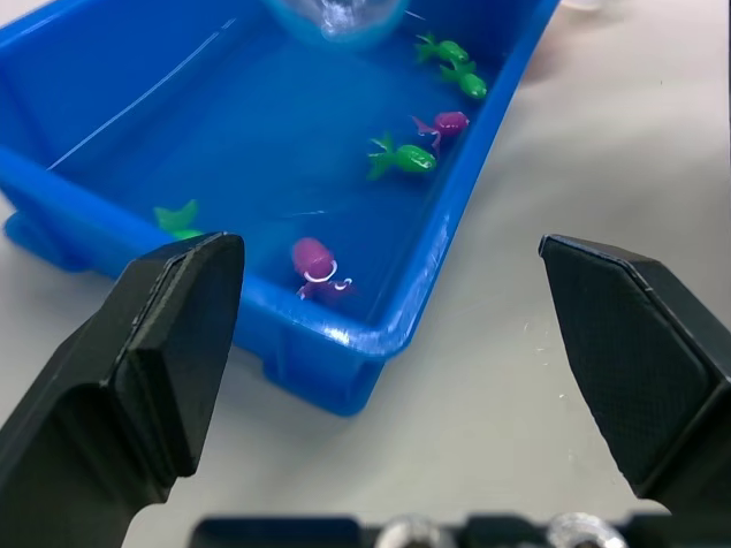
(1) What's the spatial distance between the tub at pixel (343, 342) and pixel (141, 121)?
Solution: 18.1 centimeters
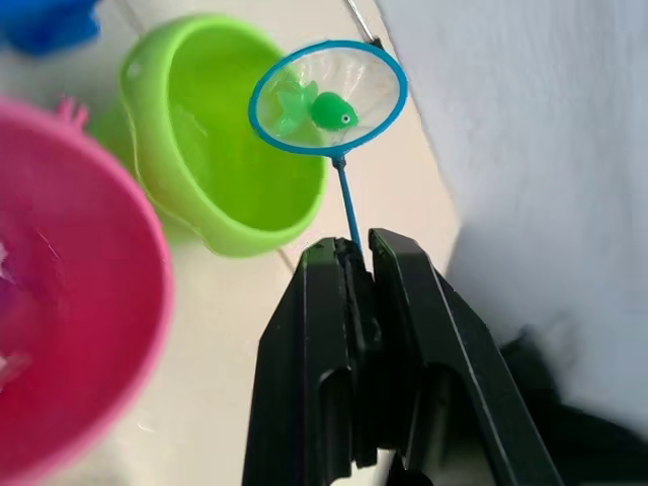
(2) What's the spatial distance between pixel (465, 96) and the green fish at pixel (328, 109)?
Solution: 40.6 centimeters
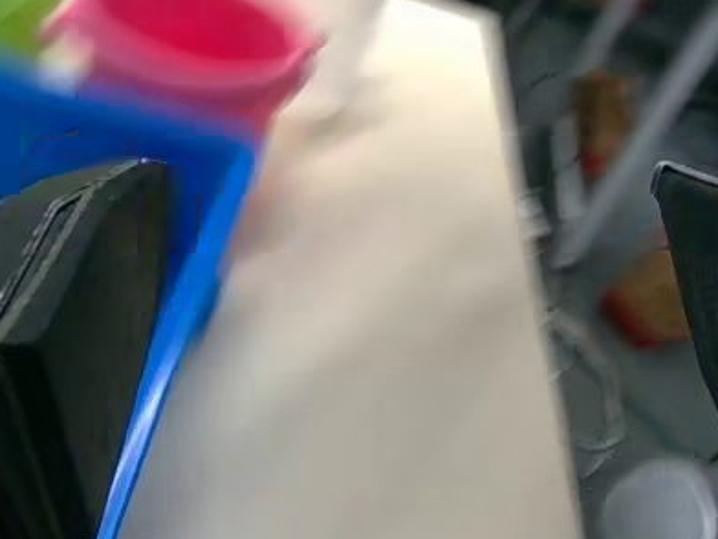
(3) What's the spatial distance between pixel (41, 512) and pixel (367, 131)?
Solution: 40.7 centimeters
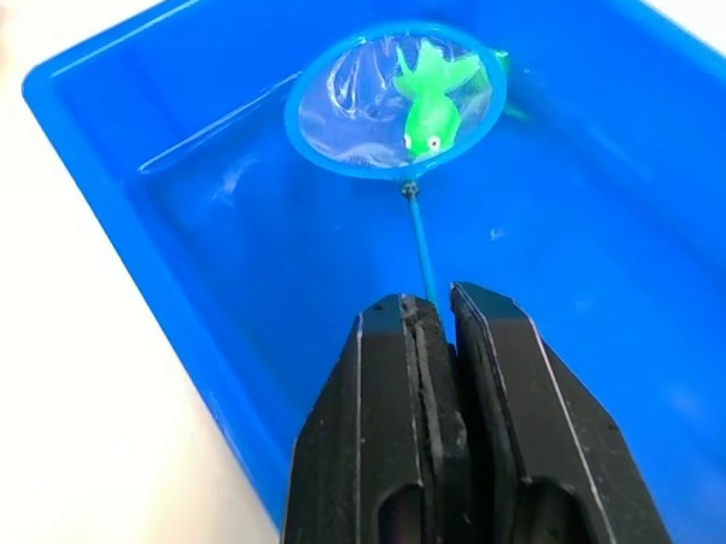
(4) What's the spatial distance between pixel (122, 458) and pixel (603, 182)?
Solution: 20.3 centimeters
